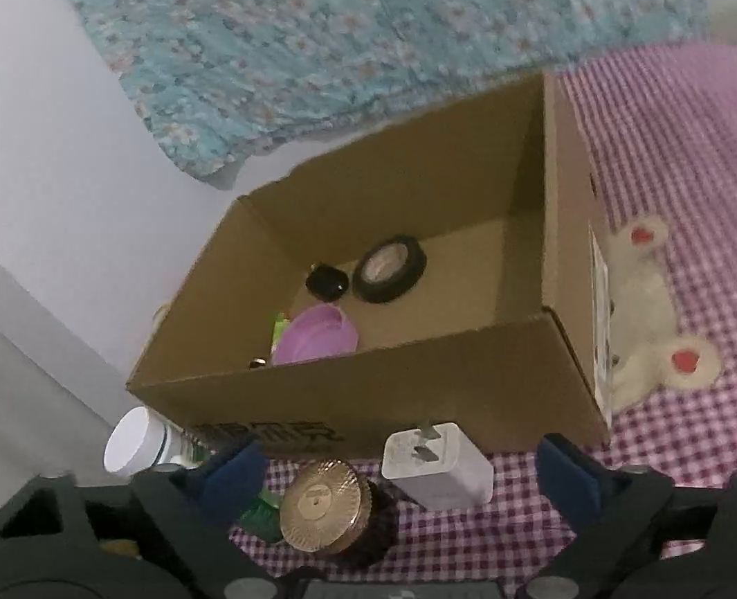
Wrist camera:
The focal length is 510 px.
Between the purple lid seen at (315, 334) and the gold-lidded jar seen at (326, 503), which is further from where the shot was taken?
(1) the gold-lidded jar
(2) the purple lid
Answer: 2
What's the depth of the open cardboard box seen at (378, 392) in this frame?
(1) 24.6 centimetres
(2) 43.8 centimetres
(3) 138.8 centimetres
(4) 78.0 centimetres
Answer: 1
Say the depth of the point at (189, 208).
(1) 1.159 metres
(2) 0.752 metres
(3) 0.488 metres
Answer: 1
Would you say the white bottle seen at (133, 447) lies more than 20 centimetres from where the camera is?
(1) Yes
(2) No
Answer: 1
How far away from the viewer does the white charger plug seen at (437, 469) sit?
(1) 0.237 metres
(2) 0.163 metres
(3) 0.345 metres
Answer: 1
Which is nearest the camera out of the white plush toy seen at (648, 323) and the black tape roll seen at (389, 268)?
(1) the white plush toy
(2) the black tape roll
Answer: 1
